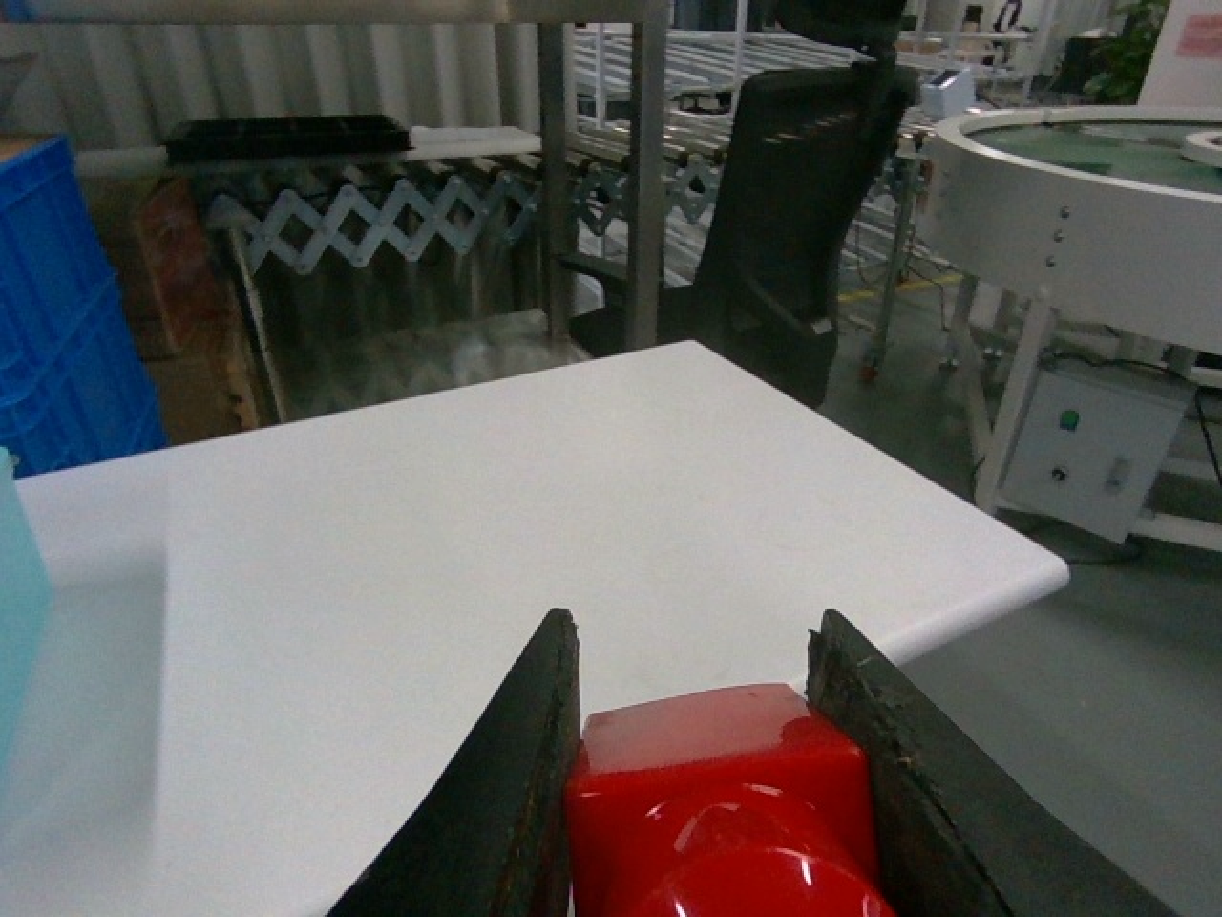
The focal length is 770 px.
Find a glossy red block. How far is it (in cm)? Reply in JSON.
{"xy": [716, 784], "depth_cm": 7.4}
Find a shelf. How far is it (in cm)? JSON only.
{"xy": [648, 172], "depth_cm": 105.4}
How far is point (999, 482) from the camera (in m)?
1.871
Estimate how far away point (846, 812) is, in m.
0.080
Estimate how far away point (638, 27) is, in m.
0.980
